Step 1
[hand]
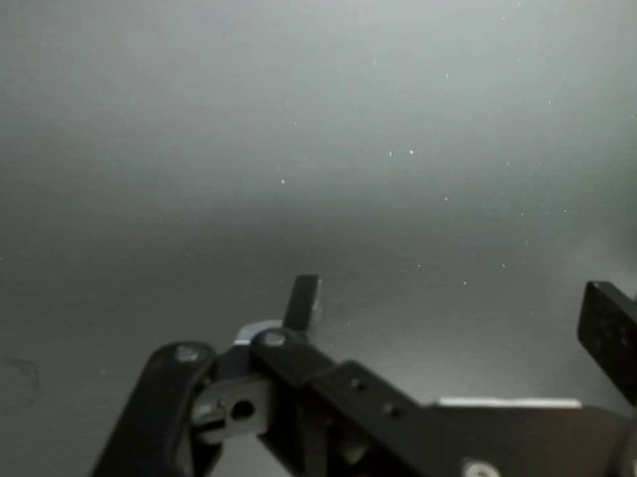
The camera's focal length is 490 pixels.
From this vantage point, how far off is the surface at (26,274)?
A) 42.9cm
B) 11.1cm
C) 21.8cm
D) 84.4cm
A
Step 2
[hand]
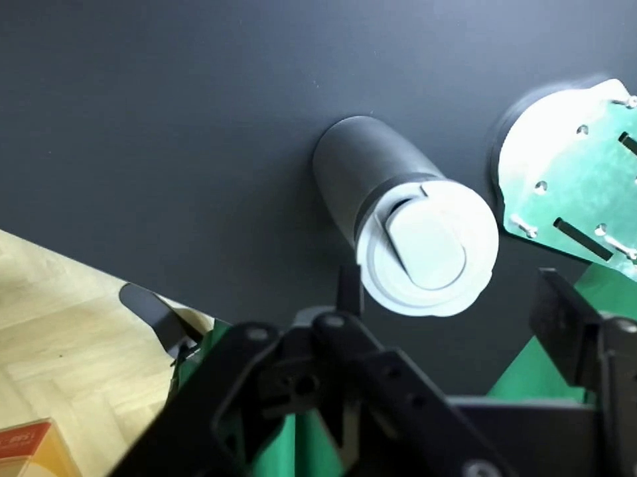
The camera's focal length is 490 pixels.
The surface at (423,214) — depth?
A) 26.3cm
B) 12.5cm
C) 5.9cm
A
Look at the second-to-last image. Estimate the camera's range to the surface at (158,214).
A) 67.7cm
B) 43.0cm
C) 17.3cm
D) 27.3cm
B
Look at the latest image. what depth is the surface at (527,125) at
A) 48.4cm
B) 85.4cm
A
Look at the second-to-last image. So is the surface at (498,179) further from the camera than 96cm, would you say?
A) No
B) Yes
A
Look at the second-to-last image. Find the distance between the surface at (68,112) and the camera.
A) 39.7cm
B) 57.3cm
A
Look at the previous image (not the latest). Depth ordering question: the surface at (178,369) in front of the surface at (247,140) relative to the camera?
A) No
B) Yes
B
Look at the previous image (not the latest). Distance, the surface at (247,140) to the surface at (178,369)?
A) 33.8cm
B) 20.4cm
A
